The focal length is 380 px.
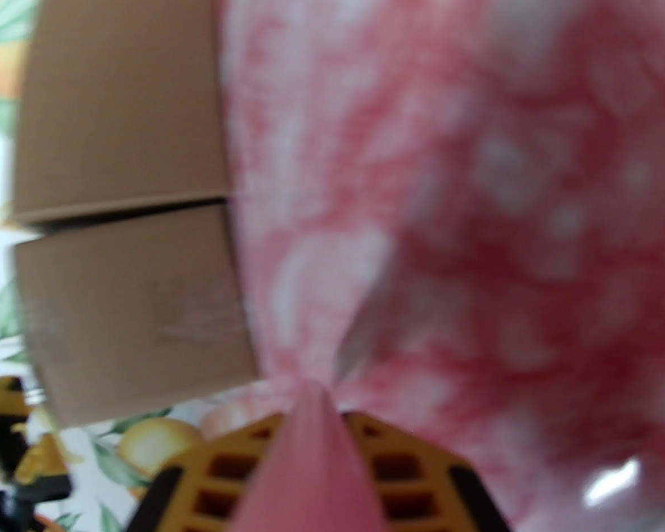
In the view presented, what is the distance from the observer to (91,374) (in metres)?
0.197

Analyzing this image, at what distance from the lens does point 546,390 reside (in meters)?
0.078

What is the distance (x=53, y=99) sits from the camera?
17.7 centimetres

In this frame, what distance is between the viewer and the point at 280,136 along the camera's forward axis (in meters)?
0.178

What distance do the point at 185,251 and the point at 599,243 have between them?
9.25 inches

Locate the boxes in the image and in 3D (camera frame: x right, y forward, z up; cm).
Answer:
(127, 290), at (-13.2, 21.6, -1.7)

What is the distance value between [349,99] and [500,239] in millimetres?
75

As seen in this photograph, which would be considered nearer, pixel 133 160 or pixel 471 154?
pixel 471 154

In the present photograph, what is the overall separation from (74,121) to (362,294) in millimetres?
210

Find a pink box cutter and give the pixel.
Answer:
(312,469)

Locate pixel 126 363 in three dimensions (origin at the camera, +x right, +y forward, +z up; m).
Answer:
(-0.133, 0.211, -0.065)

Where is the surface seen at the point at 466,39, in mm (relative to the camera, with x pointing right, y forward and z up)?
(35, 79, 58)

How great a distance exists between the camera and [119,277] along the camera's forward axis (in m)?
0.213

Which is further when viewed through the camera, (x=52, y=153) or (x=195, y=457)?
(x=52, y=153)

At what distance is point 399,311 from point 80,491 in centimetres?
96.3

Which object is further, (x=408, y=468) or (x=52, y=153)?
(x=52, y=153)

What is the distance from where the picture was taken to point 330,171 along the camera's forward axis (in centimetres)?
14.4

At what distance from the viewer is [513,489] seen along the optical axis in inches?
3.39

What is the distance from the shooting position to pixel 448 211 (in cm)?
9.8
